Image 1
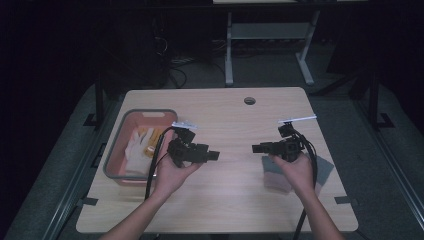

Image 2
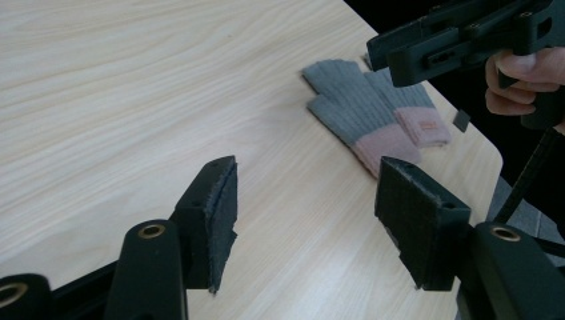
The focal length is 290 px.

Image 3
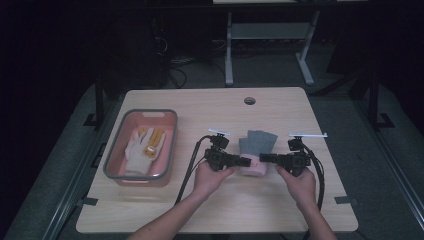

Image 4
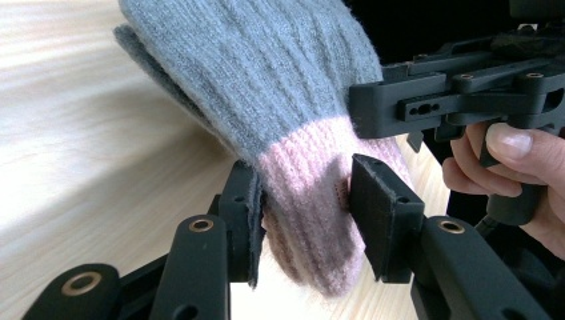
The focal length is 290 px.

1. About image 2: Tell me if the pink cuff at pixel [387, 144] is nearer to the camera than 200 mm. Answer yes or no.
no
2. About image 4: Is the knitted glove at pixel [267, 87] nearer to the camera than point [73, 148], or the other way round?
the knitted glove at pixel [267, 87]
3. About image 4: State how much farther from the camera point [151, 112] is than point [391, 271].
90 mm
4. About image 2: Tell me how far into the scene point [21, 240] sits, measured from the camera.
164 mm
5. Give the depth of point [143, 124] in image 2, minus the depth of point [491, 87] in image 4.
110 mm
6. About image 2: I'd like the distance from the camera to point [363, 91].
345 mm
